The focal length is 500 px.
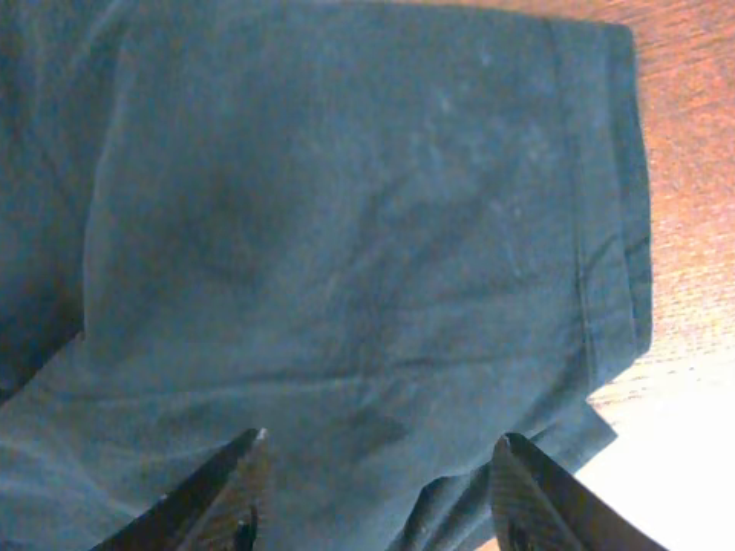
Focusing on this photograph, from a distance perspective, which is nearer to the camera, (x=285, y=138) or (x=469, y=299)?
(x=469, y=299)

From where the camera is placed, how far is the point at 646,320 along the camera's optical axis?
24.8cm

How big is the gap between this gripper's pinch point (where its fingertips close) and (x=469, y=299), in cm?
18.2

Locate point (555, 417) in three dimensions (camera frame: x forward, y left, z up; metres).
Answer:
(0.256, -0.098, -0.074)

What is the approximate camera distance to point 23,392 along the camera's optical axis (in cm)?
33.5

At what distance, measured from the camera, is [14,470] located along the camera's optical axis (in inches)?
13.09

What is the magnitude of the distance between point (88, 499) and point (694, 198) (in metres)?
0.397

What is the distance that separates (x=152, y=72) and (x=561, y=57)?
250 mm

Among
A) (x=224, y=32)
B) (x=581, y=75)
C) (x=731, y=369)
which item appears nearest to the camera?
(x=731, y=369)

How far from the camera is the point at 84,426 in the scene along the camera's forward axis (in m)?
0.318

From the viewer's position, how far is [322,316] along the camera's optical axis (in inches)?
11.37

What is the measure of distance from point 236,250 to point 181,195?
53 mm

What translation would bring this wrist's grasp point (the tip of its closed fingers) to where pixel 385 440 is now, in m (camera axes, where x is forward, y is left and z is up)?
(0.178, -0.008, -0.056)

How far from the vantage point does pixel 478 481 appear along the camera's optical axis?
0.860 ft

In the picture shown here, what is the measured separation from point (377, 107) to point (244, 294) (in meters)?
0.135

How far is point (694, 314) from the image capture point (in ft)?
0.797

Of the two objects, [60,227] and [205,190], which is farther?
[60,227]

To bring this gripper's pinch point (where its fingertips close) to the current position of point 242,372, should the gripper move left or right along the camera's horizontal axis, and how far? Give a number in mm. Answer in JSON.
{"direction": "left", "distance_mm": 77}

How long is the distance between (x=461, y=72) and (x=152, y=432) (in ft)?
0.923

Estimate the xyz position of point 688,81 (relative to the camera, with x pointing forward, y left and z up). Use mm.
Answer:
(249, -165, 100)

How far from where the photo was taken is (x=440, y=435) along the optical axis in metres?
0.265

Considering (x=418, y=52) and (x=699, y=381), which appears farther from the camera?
(x=418, y=52)

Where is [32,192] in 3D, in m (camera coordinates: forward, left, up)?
(0.341, 0.228, 0.057)

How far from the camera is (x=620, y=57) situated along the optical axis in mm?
258

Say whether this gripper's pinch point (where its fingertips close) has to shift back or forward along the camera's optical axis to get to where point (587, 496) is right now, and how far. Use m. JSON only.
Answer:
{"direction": "back", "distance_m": 0.029}

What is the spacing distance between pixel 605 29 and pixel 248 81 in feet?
0.676

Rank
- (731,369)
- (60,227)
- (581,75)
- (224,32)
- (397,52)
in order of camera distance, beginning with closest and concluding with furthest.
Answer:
(731,369), (581,75), (397,52), (224,32), (60,227)
